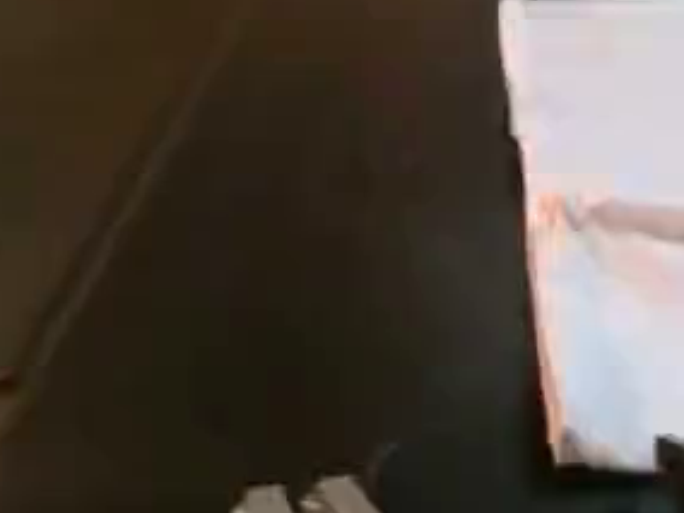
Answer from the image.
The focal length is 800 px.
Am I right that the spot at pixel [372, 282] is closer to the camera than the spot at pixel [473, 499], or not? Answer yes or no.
No.
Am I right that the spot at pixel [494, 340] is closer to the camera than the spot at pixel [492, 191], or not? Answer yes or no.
Yes.
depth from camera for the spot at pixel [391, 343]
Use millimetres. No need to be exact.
Along the camera's viewing axis, the spot at pixel [391, 343] is 311 millimetres out.
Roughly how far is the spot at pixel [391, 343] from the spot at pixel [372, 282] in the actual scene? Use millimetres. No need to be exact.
The vector from the spot at pixel [391, 343] to the spot at pixel [372, 282] has a length of 37 millimetres.
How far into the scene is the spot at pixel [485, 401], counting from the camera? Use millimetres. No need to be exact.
From the lens, the spot at pixel [485, 401] is about 281 millimetres away.
